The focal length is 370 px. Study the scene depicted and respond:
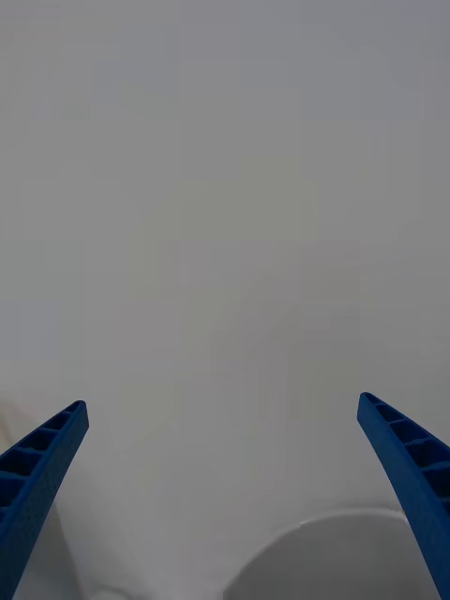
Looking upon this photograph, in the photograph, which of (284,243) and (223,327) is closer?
(284,243)

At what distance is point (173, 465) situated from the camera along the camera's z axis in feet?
1.35

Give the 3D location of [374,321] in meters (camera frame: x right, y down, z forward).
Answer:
(0.101, 0.014, 0.246)

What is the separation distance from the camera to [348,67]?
0.22 m

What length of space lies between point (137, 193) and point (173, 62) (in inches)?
4.06

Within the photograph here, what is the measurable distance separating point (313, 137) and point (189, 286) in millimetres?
150

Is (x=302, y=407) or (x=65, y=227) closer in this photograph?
(x=302, y=407)

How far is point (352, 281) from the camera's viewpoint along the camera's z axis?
0.809ft

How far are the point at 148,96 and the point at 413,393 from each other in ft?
0.96

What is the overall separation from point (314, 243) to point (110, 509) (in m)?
0.49

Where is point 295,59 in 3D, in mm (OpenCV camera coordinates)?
(45, -152, 229)

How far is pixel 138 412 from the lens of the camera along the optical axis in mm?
413

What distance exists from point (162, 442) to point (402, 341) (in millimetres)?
283

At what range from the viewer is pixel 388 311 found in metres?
0.24

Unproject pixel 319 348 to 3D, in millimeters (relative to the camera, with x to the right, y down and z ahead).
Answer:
(70, 35, 271)

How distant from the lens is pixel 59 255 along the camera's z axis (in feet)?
1.29

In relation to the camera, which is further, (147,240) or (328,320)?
(147,240)

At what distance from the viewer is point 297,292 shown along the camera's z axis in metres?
0.27

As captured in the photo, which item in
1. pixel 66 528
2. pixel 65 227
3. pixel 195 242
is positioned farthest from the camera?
pixel 66 528

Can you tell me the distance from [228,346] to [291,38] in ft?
0.73

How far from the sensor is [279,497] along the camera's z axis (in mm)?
341

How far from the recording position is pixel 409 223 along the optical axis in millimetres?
222

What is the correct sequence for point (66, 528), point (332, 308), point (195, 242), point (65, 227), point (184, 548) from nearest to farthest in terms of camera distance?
point (332, 308) < point (195, 242) < point (65, 227) < point (184, 548) < point (66, 528)
